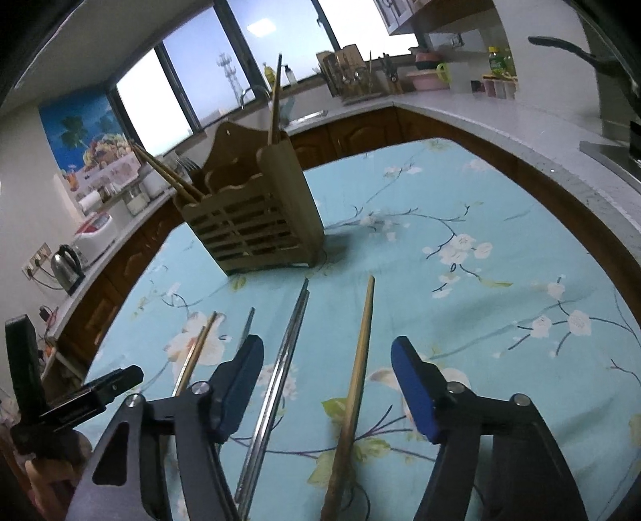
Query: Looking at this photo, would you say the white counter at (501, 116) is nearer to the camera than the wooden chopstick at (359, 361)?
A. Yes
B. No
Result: B
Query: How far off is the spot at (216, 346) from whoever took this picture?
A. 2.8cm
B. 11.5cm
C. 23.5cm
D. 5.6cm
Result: C
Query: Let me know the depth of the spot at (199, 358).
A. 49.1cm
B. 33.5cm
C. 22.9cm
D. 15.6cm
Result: C
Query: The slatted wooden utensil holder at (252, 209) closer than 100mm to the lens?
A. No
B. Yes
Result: A
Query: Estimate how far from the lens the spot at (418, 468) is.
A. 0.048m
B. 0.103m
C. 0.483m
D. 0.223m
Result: B
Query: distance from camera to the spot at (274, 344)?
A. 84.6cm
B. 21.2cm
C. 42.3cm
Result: B
